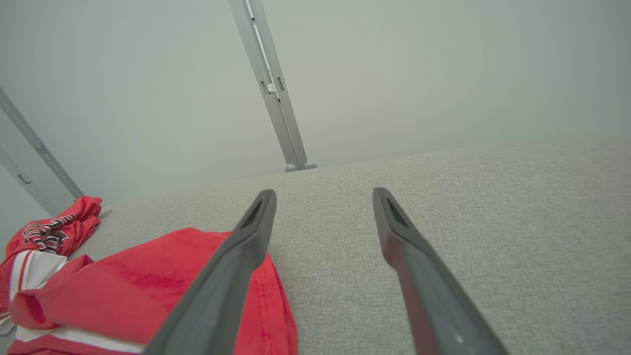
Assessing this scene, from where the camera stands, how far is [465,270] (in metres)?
0.208

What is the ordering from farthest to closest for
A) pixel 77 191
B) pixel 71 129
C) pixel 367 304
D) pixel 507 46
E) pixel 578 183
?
pixel 77 191
pixel 71 129
pixel 507 46
pixel 578 183
pixel 367 304

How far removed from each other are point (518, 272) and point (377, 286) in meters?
0.115

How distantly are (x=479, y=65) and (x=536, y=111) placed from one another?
199 mm

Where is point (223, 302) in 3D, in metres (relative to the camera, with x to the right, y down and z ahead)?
(-0.024, 0.033, 0.063)

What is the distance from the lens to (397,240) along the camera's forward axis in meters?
0.081

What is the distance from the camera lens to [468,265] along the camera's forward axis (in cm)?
21.1

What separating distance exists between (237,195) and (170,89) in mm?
527

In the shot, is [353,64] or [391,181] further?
[353,64]

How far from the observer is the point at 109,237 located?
41.5 cm

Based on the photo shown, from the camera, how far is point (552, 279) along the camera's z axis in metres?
0.183

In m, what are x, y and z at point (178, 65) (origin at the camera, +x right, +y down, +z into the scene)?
(-0.397, -0.324, 0.691)

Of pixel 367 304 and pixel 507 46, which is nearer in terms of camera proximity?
pixel 367 304

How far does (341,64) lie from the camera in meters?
0.623

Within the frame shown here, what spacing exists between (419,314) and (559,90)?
31.34 inches

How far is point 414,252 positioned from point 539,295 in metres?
0.184

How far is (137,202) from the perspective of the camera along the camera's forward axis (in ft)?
1.748

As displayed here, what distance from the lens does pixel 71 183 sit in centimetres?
101.8

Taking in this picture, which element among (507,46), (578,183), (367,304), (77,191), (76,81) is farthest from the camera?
(77,191)

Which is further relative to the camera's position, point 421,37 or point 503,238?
point 421,37

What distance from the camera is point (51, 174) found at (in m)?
0.974

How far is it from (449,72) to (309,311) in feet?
2.064

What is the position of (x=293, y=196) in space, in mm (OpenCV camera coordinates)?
(-35, 30, 378)
